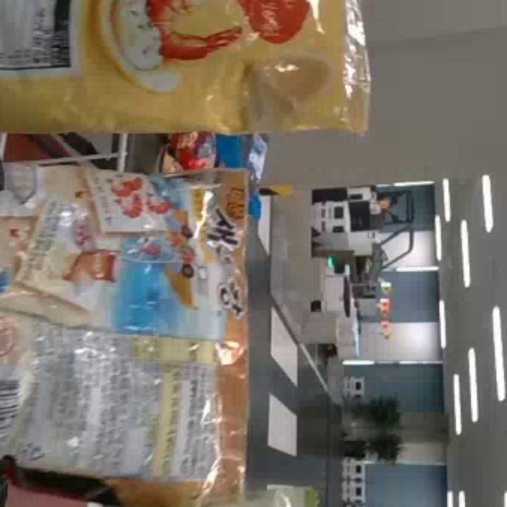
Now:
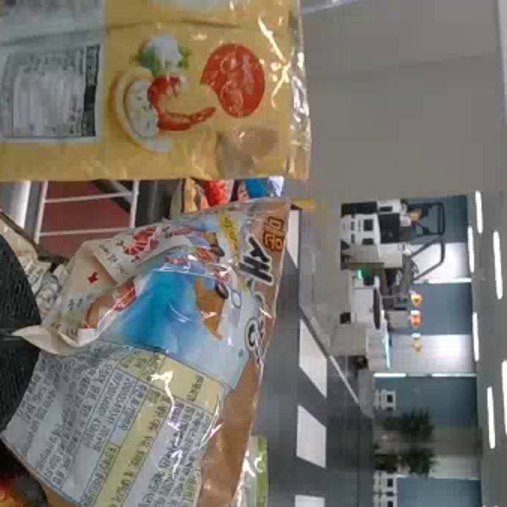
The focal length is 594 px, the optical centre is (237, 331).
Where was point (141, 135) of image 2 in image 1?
[137, 66]
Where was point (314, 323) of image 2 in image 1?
[285, 311]
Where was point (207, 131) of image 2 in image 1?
[230, 61]
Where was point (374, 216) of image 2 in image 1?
[344, 204]
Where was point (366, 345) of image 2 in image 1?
[336, 333]
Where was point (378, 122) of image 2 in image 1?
hidden
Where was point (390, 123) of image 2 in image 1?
[372, 104]
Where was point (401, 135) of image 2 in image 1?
[382, 117]
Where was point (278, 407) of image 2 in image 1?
[248, 396]
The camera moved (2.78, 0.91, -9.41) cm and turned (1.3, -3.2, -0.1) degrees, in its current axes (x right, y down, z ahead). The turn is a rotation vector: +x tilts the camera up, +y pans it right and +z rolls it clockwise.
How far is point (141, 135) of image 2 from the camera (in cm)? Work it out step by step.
Match in image 1: (137, 66)
Lens distortion: small
Without the rotation = (137, 66) rotated by (-1.3, 3.2, 0.1) degrees = (172, 84)
Parallax in y = 84 - 135 = -51 px
Pixels from centre = 84 - 331 = -247 px
Depth = (focal length * move down - pixels from centre * move ahead) / parallax = (594 * 0.91 - (-247) * (-9.41)) / (-51) = (540.54 - 2324.27) / (-51) = -1783.73 / (-51) = 35.0 cm
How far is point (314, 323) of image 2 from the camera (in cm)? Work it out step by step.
Match in image 1: (285, 311)
Lens distortion: small
Without the rotation = (285, 311) rotated by (-1.3, 3.2, 0.1) degrees = (319, 325)
Parallax in x = 319 - 314 = 5 px, too small to triangulate
Estimated depth ~ 604.2 cm
